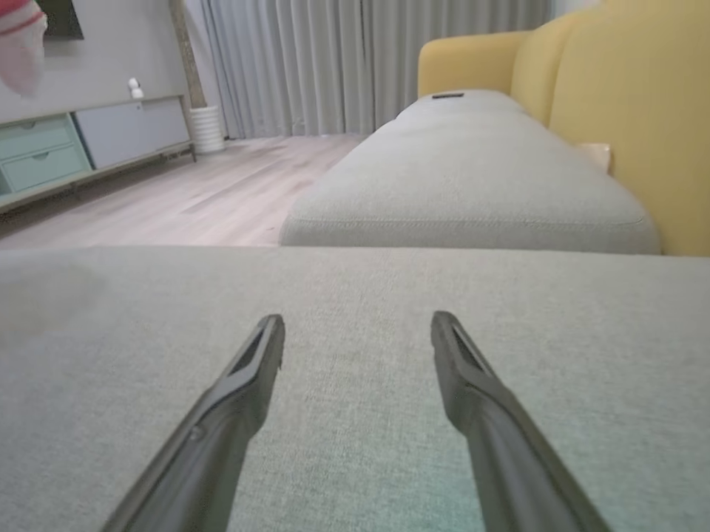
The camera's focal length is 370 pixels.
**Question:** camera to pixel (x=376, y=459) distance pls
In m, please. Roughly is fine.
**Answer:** About 0.14 m

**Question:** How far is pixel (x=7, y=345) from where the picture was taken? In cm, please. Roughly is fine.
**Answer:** About 24 cm

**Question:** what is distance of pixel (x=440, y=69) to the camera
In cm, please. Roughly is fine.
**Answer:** About 253 cm

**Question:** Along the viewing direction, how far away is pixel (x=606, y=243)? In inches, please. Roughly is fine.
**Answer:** About 19 in

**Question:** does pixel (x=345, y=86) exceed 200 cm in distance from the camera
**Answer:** Yes

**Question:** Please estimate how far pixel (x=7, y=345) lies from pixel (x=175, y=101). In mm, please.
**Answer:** About 3049 mm

